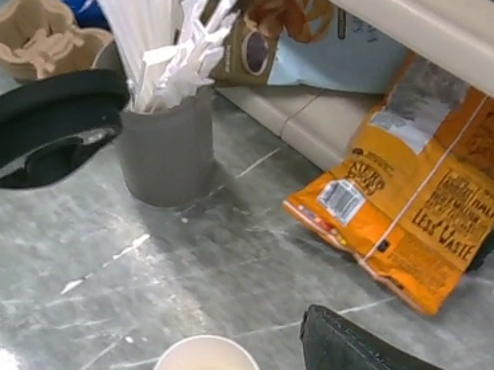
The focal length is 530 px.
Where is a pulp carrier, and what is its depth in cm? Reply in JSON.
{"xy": [34, 35], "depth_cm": 68.1}
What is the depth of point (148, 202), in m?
0.586
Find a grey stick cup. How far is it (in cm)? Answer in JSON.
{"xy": [167, 150], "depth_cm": 49.5}
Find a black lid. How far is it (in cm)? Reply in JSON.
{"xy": [34, 135], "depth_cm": 22.0}
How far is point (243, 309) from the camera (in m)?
0.526
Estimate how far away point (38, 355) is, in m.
0.529
